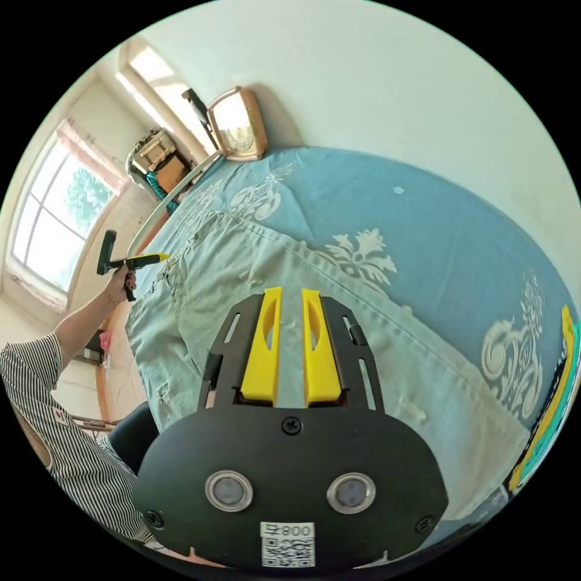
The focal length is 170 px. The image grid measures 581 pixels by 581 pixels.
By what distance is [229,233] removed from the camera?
1.412ft

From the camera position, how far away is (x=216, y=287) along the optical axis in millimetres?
376

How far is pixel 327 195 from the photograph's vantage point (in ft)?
1.222

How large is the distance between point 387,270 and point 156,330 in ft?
1.942

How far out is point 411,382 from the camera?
0.630 ft

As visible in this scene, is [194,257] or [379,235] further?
[194,257]

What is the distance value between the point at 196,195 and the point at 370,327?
1004 millimetres

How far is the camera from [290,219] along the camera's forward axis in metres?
0.387

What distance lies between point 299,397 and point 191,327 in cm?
27.6

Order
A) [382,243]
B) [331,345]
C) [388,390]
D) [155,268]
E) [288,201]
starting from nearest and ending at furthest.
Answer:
[331,345]
[388,390]
[382,243]
[288,201]
[155,268]

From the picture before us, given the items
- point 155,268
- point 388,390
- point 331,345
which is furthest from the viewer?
point 155,268

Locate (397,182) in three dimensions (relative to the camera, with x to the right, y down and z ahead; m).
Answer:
(0.253, -0.276, 0.309)

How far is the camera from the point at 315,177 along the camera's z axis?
1.366 feet

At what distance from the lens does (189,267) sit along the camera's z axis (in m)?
0.452

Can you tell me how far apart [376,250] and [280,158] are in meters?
0.567

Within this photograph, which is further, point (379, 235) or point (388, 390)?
point (379, 235)

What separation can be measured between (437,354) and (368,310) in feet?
0.433

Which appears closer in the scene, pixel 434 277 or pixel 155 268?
pixel 434 277

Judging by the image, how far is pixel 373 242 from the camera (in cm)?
28.8

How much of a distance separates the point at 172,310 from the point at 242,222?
1.034 ft

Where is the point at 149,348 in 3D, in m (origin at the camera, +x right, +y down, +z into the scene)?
(-0.419, 0.151, 0.380)

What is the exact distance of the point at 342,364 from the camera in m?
0.070

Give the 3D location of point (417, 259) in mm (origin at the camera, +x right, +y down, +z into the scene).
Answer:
(218, -64, 245)
